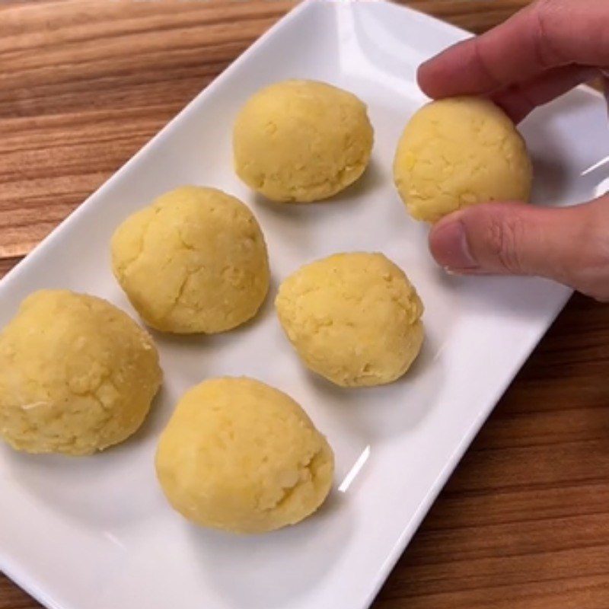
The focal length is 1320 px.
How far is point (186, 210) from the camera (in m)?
0.42
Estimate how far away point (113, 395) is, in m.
0.39
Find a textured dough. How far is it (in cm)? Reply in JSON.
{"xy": [243, 458], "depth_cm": 37.5}
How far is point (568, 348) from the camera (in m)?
0.43
